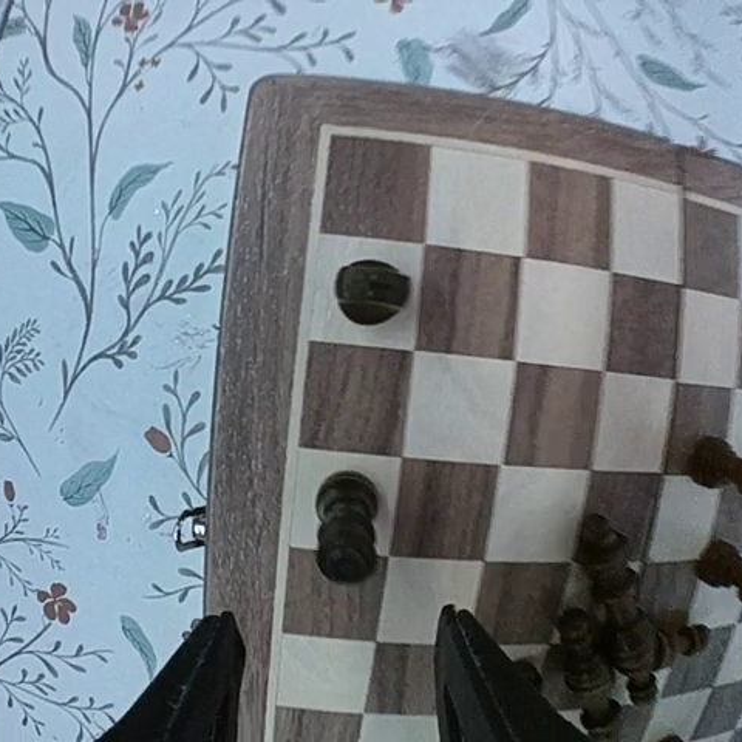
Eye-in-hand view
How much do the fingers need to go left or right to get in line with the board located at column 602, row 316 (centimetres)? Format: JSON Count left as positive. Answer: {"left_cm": -8.2}
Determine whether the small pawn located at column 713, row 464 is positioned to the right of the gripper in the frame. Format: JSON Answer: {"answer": true}
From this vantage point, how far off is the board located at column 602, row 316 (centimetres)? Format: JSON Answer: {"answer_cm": 14.5}
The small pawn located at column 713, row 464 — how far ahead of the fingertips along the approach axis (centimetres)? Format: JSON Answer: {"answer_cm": 4.7}
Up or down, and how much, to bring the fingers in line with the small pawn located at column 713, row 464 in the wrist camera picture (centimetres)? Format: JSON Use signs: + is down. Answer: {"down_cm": -0.1}
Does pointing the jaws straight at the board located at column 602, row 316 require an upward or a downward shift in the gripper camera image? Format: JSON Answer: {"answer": "up"}
